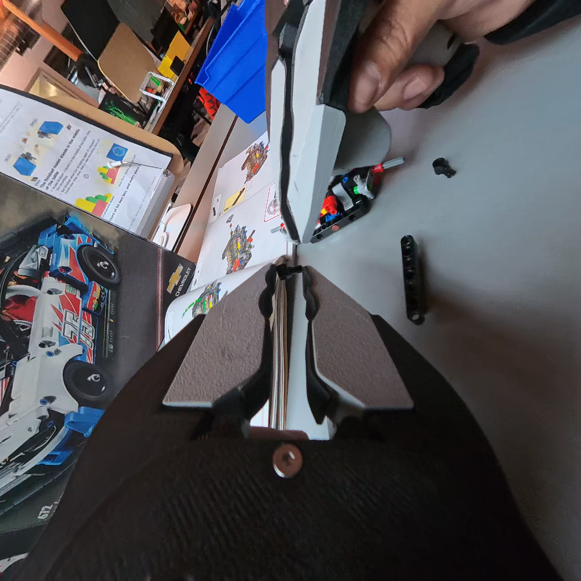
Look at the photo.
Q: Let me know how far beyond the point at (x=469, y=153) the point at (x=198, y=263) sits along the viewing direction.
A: I'd say 210 mm.
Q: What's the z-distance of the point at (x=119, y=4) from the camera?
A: It's about 4382 mm away.
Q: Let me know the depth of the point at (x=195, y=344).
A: Looks like 82 mm.
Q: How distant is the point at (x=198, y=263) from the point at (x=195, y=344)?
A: I'd say 314 mm.
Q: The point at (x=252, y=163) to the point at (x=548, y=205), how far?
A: My estimate is 348 mm.
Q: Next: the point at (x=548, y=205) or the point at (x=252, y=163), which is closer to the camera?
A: The point at (x=548, y=205) is in front.
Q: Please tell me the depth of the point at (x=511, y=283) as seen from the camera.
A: It's 122 mm away.
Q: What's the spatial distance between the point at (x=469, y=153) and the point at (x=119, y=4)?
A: It's about 7314 mm.
